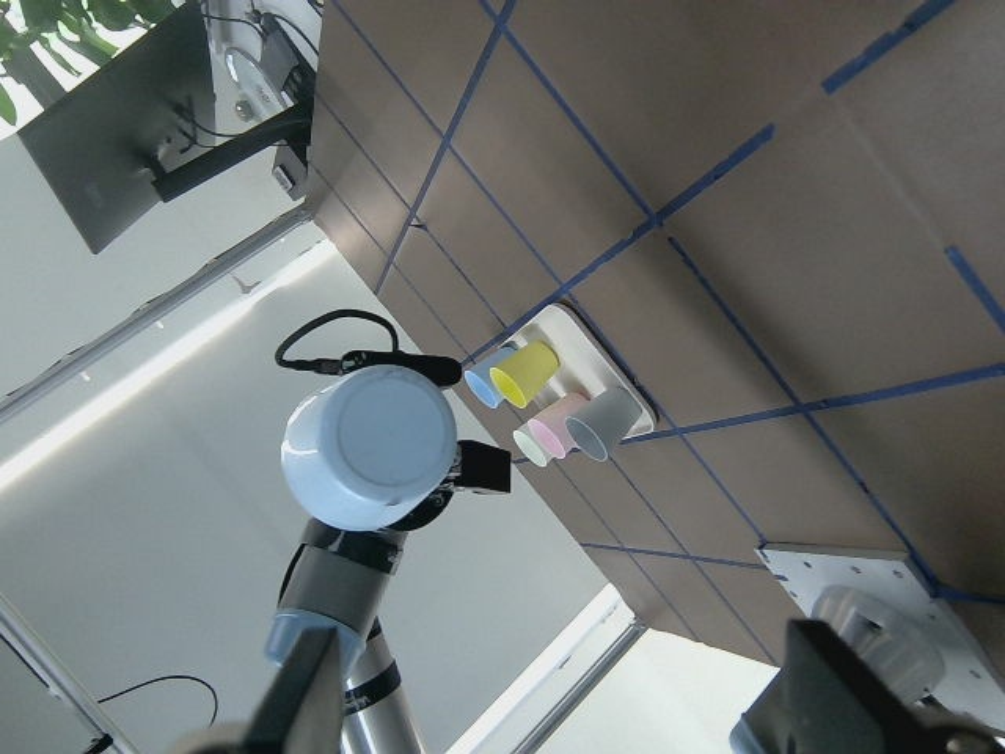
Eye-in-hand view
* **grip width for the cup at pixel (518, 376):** 6.4 cm
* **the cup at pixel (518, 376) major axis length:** 10.0 cm
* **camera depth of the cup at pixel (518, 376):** 104.9 cm
